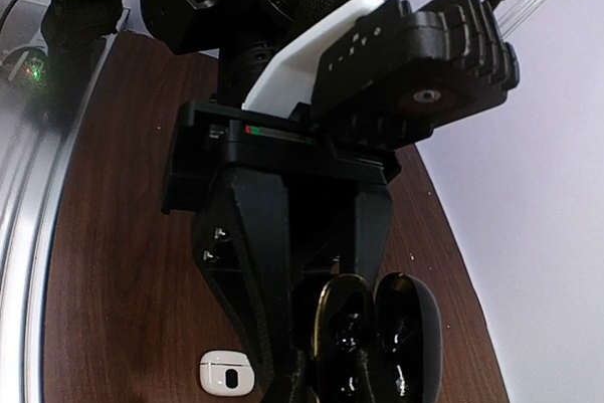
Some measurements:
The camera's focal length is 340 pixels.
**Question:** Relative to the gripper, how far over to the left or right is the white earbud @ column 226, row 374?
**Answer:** left by 93 millimeters

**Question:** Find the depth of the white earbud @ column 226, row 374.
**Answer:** 268 millimeters

